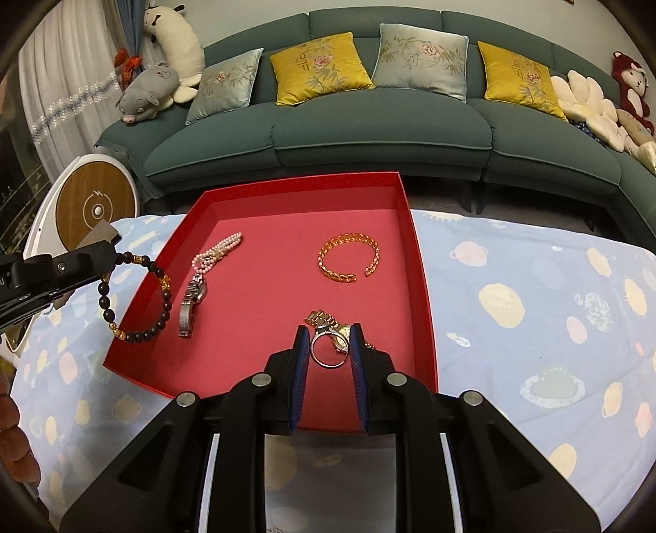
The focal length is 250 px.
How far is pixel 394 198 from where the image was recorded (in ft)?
0.89

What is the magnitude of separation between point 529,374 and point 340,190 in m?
0.26

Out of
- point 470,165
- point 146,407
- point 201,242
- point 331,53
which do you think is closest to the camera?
point 146,407

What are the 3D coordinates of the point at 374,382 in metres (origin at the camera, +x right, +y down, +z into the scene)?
(0.016, 0.040, 0.079)

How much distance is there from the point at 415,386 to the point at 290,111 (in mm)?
975

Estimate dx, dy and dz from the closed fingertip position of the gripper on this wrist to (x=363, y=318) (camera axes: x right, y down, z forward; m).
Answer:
(0.027, 0.005, 0.066)

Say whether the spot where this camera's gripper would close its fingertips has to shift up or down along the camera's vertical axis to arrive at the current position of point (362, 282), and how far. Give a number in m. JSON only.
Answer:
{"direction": "up", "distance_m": 0.022}

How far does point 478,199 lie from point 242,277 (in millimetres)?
911

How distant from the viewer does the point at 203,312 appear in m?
0.22

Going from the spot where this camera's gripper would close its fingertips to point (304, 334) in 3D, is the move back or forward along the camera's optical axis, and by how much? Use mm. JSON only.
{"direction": "back", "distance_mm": 18}

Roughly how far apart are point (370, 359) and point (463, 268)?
0.17m

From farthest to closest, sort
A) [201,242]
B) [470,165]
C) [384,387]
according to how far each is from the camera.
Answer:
1. [470,165]
2. [201,242]
3. [384,387]

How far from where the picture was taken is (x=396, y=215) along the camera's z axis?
273 millimetres

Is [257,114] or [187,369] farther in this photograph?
[257,114]

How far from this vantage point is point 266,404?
0.07m

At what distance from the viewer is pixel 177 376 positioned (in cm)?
17.4

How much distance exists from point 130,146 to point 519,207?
70.72 inches

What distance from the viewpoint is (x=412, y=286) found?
0.620ft

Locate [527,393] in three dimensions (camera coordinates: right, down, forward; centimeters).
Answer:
(14.7, 9.4, 12.4)

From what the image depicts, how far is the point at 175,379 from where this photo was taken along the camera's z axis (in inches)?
6.77

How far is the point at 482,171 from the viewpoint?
0.69 metres

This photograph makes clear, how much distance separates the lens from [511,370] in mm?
141

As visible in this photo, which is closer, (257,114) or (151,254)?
(151,254)

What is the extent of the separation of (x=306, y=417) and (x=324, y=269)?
127 mm

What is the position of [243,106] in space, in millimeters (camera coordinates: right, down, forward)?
(-394, -741, 954)

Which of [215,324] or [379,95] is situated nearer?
[215,324]

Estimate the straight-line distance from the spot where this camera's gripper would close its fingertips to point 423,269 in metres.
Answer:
0.07
